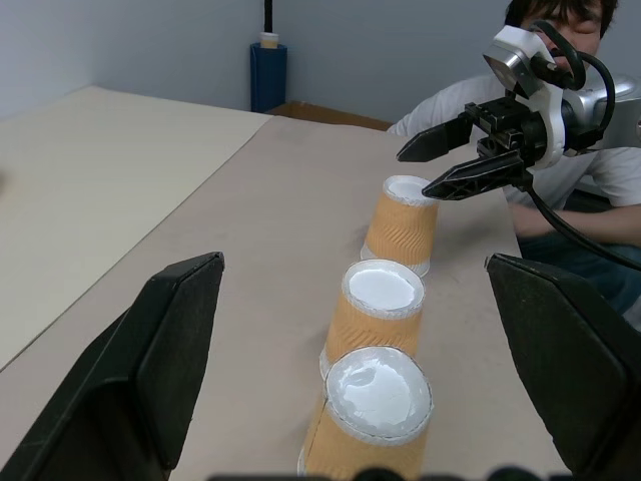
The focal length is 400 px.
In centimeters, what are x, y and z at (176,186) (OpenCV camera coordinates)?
(-17.1, -6.9, 48.6)

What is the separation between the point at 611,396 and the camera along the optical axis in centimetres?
6.2

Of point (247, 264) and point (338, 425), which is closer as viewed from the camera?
point (338, 425)

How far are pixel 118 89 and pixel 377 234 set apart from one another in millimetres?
758

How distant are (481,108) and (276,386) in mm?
289

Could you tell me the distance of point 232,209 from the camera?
0.453 m

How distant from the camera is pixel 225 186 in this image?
19.50 inches

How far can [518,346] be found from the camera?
0.089 metres

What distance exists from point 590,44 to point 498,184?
0.598 meters

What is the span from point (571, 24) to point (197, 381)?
86.6 centimetres

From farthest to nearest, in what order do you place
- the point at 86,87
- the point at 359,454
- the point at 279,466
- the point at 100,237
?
the point at 86,87
the point at 100,237
the point at 279,466
the point at 359,454

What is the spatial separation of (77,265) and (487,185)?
0.364 m

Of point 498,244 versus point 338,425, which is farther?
point 498,244

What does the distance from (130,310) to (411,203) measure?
0.300 meters

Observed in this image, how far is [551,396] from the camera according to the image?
0.077 metres

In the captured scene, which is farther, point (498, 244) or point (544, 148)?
point (498, 244)

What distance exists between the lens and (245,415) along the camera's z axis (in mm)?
255

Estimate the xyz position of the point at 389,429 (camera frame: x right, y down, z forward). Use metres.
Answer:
(0.031, 0.080, 0.168)

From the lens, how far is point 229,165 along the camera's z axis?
543 millimetres

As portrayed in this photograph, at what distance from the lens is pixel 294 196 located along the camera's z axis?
0.487 meters

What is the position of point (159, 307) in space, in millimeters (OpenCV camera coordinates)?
(-28, 11, 70)

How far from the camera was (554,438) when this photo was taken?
2.96 inches

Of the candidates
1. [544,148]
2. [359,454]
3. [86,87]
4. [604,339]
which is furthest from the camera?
[86,87]
